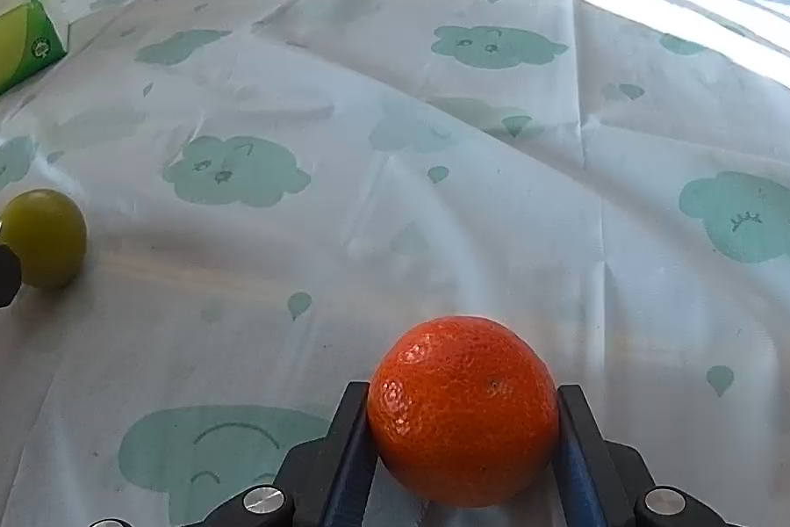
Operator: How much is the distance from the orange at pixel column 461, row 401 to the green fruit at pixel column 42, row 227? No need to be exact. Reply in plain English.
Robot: About 6 inches.
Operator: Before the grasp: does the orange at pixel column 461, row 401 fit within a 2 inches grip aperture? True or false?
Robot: true
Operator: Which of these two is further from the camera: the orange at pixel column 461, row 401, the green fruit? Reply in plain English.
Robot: The green fruit, I'd say.
